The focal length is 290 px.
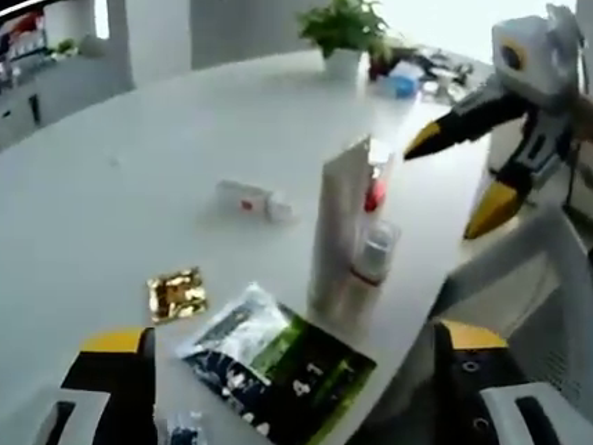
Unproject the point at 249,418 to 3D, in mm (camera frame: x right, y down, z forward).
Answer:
(-38, 168, 208)

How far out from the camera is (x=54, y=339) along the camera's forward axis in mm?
229

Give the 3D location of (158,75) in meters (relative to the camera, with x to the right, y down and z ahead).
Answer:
(-1.326, -1.404, 2.335)

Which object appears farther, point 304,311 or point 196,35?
point 196,35

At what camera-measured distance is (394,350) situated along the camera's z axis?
0.26 m

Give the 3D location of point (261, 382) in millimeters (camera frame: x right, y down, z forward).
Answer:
(-29, 143, 233)

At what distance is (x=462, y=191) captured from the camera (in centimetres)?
47.4

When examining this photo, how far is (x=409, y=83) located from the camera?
869 millimetres

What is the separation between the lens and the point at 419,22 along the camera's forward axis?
5.684 feet

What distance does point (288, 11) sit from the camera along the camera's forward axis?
86.94 inches

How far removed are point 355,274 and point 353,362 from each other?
91mm

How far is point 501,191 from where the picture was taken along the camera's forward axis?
6.72 inches

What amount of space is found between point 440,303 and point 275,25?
2.86 metres

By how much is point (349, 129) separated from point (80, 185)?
0.59 m

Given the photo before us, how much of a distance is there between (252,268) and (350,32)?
35.64 inches

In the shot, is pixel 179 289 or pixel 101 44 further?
pixel 101 44

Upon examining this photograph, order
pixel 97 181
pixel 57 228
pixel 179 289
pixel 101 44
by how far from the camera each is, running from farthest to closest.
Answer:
pixel 101 44 → pixel 97 181 → pixel 57 228 → pixel 179 289

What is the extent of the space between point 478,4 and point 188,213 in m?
2.36

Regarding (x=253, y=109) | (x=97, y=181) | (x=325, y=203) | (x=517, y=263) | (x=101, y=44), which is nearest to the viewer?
(x=325, y=203)

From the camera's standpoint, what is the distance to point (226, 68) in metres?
1.15

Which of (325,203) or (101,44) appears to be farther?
(101,44)

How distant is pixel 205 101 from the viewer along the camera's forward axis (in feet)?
2.57

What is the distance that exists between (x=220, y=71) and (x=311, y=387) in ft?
4.00
